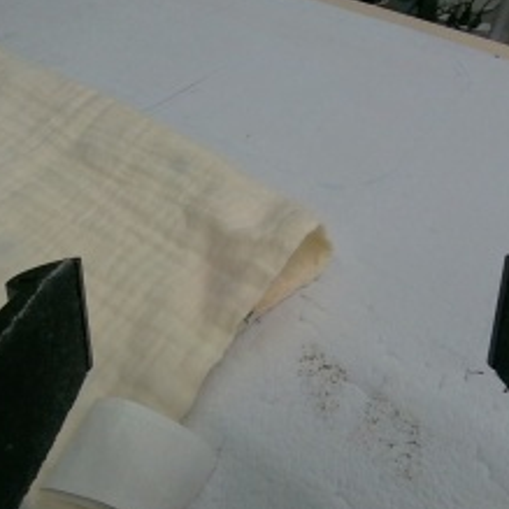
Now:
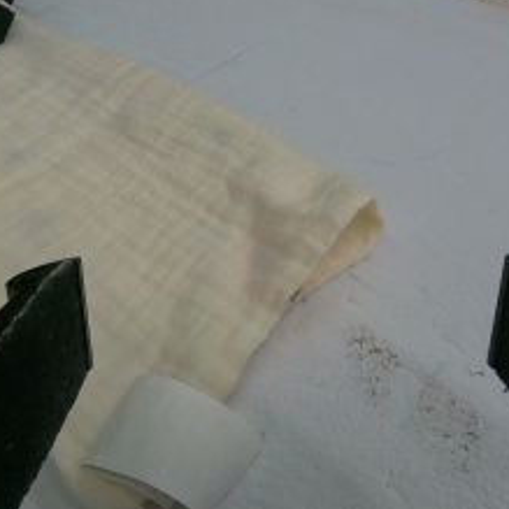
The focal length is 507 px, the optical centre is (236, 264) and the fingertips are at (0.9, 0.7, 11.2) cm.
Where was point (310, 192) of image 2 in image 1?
[263, 217]
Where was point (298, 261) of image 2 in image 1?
[250, 284]
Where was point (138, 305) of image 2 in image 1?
[97, 330]
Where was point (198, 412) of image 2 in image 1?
[155, 432]
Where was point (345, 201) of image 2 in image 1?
[294, 226]
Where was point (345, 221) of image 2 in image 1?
[294, 246]
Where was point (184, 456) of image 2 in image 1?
[142, 475]
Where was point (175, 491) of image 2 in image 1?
out of view
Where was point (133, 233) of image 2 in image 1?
[92, 259]
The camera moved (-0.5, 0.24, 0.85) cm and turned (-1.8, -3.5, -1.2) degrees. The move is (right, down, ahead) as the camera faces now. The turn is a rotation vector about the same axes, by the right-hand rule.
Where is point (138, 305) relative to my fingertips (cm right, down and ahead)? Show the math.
In image 1: (97, 330)
Lens distortion: small
With the camera's turn undone = (97, 330) rotated by (1.8, 3.5, 1.2) degrees = (129, 310)
Disparity in x = 129 − 138 = -9 px, too small to triangulate
Estimated depth ≈ 18.3 cm
Right of the camera = (x − centre x) × depth / focal length = (138 − 236) × 18.3 / 507 = -3.5 cm
Down from the camera = (y − centre y) × depth / focal length = (305 − 264) × 18.3 / 507 = 1.5 cm
From the fingertips = (right, down, depth) − fingertips = (-3.5, 1.5, 18.3) − (0.9, 0.7, 11.2) = (-4.4, 0.8, 7.1) cm
Between the fingers? no
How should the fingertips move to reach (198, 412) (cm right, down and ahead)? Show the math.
In image 1: (155, 432)
Lens distortion: small
With the camera's turn undone = (155, 432) rotated by (1.8, 3.5, 1.2) degrees = (184, 412)
Disparity in x = 184 − 198 = -14 px
Pixels from centre = 184 − 236 = -52 px
Depth = (focal length × move right − pixels from centre × move ahead) / disparity = (507 × (-0.5) − (-52) × 0.85) / (-14) = (-253.5 − (-44.2)) / (-14) = -209.3 / (-14) = 15.0 cm
Right of the camera = (x − centre x) × depth / focal length = (198 − 236) × 15.0 / 507 = -1.1 cm
Down from the camera = (y − centre y) × depth / focal length = (412 − 264) × 15.0 / 507 = 4.4 cm
From the fingertips = (right, down, depth) − fingertips = (-1.1, 4.4, 15.0) − (0.9, 0.7, 11.2) = (-2.0, 3.7, 3.8) cm
Between the fingers? no
